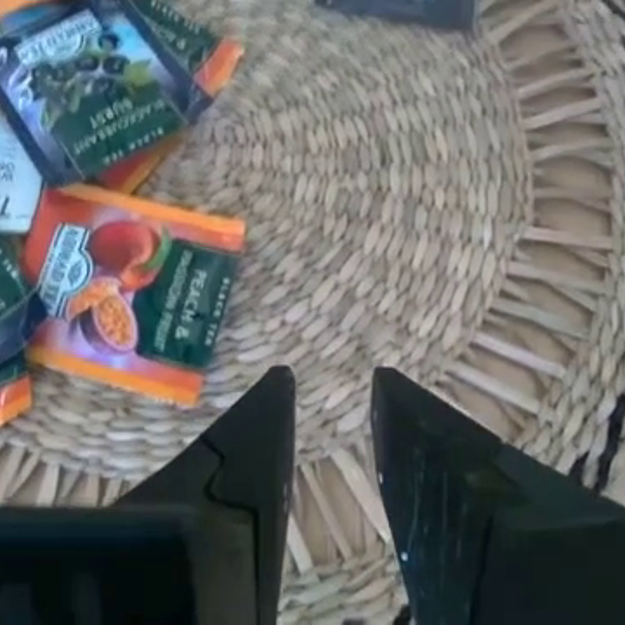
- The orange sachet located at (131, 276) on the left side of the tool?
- yep
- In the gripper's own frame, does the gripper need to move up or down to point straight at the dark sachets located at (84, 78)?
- You'd move up.
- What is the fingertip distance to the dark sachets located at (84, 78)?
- That's about 16.9 centimetres.
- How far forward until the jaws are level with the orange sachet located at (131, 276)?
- Roughly 9.0 centimetres ahead of the tips.
